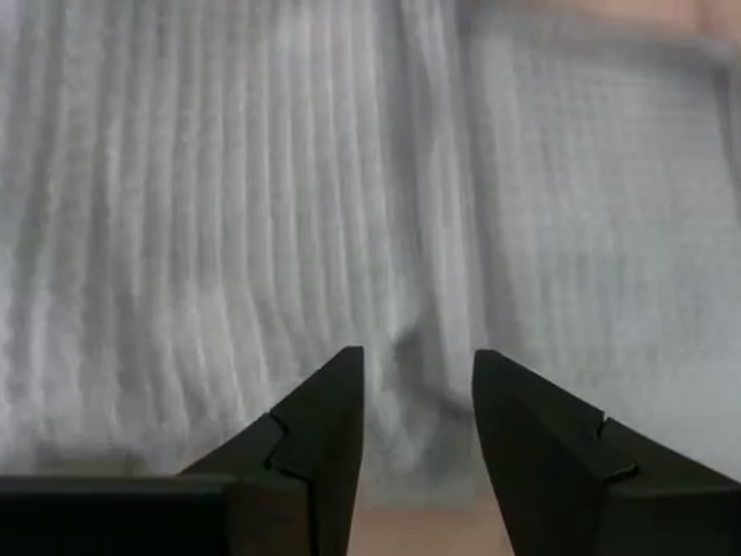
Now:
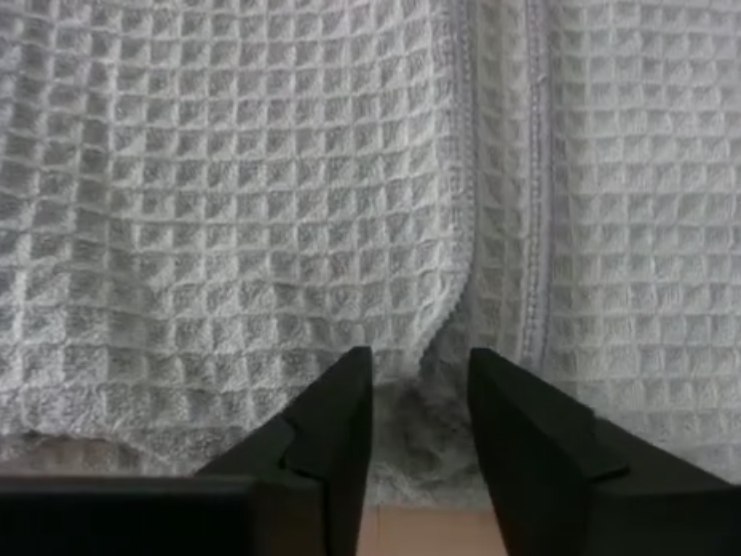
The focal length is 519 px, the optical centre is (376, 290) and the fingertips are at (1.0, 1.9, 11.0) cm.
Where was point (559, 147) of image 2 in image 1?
[482, 213]
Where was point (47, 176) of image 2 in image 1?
[59, 224]
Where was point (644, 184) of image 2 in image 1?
[548, 244]
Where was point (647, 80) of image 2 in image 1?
[545, 161]
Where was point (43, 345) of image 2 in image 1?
[57, 368]
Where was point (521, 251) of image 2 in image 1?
[460, 290]
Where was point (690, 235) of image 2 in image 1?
[585, 285]
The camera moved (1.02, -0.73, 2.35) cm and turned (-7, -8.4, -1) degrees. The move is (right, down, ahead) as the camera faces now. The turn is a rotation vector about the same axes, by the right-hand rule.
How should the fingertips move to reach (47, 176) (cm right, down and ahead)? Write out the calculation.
In image 1: (59, 224)
Lens distortion: small
Without the rotation = (59, 224) rotated by (7, 8.4, 1) degrees = (151, 161)
Disparity in x = 151 - 47 = 104 px
Pixels from centre = 151 - 376 = -225 px
Depth = (focal length * move right - pixels from centre * move ahead) / disparity = (519 * 1.02 - (-225) * 2.35) / 104 = (529.38 - (-528.75)) / 104 = 1058.13 / 104 = 10.2 cm
Right of the camera = (x - centre x) * depth / focal length = (47 - 376) * 10.2 / 519 = -6.5 cm
Down from the camera = (y - centre y) * depth / focal length = (176 - 290) * 10.2 / 519 = -2.2 cm
From the fingertips = (right, down, depth) - fingertips = (-6.5, -2.2, 10.2) - (1.0, 1.9, 11.0) = (-7.5, -4.1, -0.8) cm
Between the fingers? no
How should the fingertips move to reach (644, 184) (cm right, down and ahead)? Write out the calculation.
In image 1: (548, 244)
Lens distortion: small
Without the rotation = (548, 244) rotated by (7, 8.4, 1) degrees = (643, 178)
Disparity in y = 178 - 184 = -6 px, too small to triangulate
Depth by eye ≈ 12.6 cm
Right of the camera = (x - centre x) * depth / focal length = (644 - 376) * 12.6 / 519 = 6.5 cm
Down from the camera = (y - centre y) * depth / focal length = (184 - 290) * 12.6 / 519 = -2.6 cm
From the fingertips = (right, down, depth) - fingertips = (6.5, -2.6, 12.6) - (1.0, 1.9, 11.0) = (5.5, -4.5, 1.6) cm
Between the fingers? no
